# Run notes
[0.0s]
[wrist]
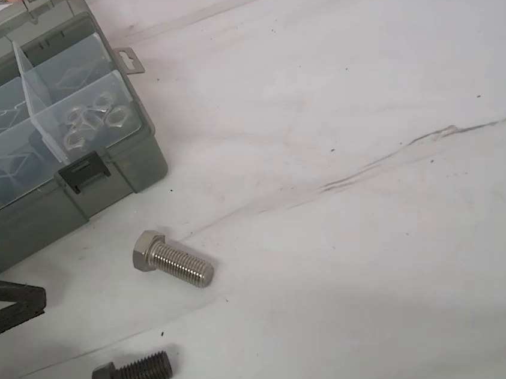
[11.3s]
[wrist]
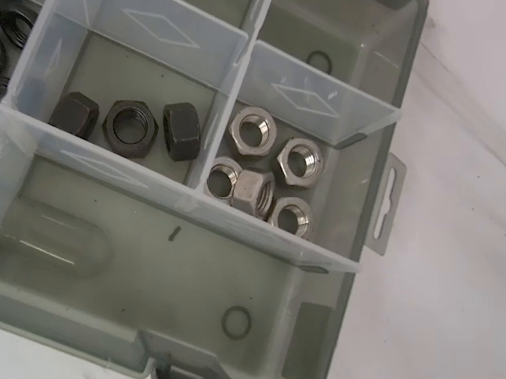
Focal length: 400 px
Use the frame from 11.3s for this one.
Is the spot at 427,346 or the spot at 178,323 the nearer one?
spot at 178,323

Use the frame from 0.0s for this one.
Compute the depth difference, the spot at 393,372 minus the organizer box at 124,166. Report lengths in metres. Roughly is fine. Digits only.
-0.07

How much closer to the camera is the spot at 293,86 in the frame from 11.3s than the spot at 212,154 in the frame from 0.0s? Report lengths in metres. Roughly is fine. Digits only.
0.13

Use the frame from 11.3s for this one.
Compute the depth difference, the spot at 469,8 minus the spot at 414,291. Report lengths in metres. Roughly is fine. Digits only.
0.04

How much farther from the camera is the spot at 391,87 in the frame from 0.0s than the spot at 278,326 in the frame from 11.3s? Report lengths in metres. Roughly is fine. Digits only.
0.11

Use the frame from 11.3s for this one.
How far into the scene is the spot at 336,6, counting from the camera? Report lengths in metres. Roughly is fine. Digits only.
0.23

